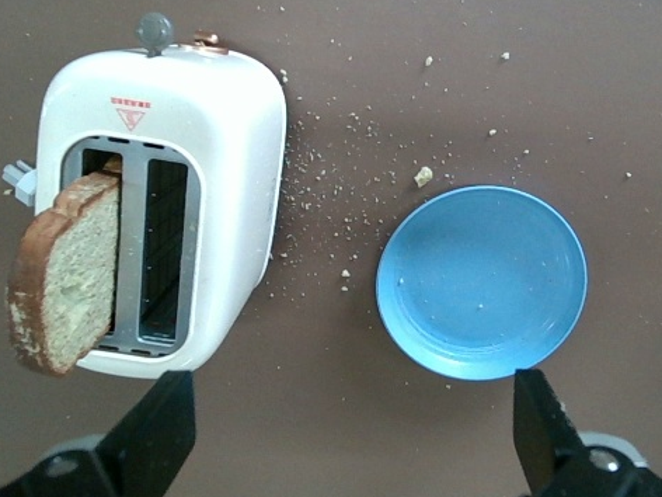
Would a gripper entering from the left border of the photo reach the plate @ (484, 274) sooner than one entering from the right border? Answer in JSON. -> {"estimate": "no"}
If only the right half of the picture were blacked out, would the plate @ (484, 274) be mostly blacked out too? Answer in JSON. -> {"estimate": "yes"}
